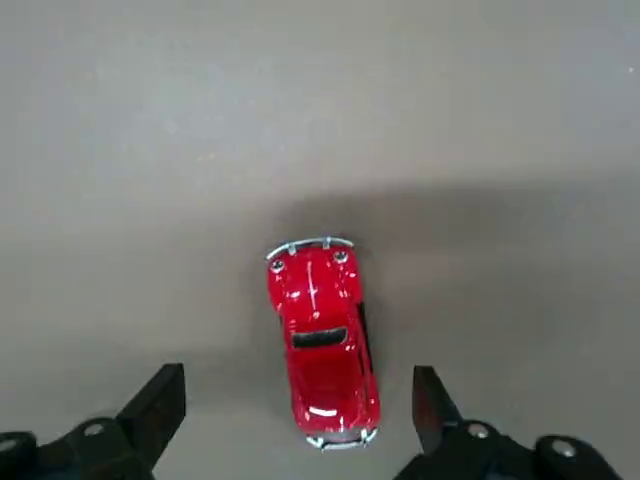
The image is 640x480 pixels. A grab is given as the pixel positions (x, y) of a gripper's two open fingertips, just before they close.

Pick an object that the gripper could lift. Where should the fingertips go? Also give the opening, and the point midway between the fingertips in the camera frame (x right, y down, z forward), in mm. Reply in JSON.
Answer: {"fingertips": [[269, 353], [388, 337]], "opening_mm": 65, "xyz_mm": [4, 54, 209]}

